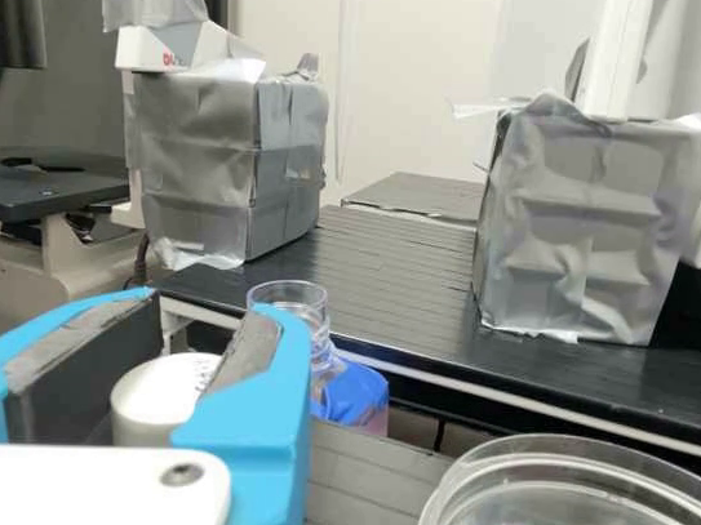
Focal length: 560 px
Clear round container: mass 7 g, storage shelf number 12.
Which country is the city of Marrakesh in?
Marrakesh is in Morocco.

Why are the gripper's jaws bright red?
They're actually blue, with dark inner pads.

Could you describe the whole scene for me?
A blue and white gripper reaches into view from the lower left, with a white cylindrical object between its jaws. Behind it is a clear-necked bottle with a blue label, and a round clear plastic container sits at the lower right. Further back, two boxy shapes wrapped in grey material stand on a black surface near a pale wall.

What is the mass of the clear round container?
The clear round container has a mass of 7 g.

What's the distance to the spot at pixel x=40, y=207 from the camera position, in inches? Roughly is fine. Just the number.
15

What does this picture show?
It shows a blue gripper around a white cylindrical object, in front of a black surface with two grey-wrapped boxy shapes on it.

